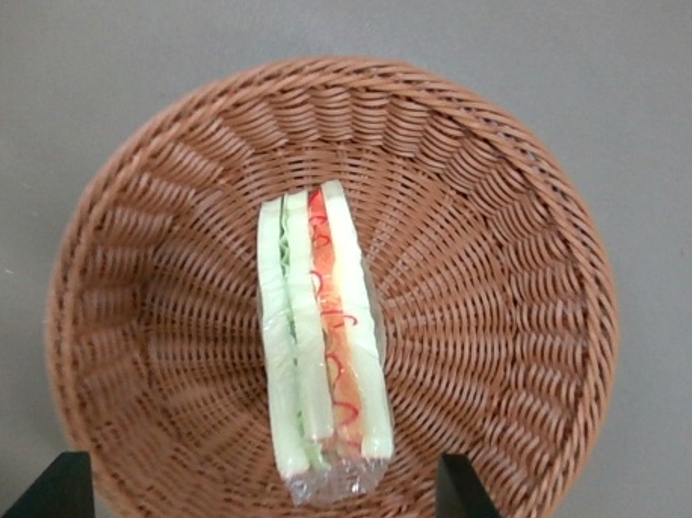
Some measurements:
point x=15, y=494 range from camera = 35.3 centimetres
point x=422, y=185 range from camera = 33.3 centimetres
the sandwich at pixel x=324, y=343 range from camera = 24.9 centimetres
the basket at pixel x=490, y=252 range from camera = 33.8 centimetres
point x=56, y=44 range from camera = 32.7 centimetres
point x=378, y=27 range from camera = 33.7 centimetres
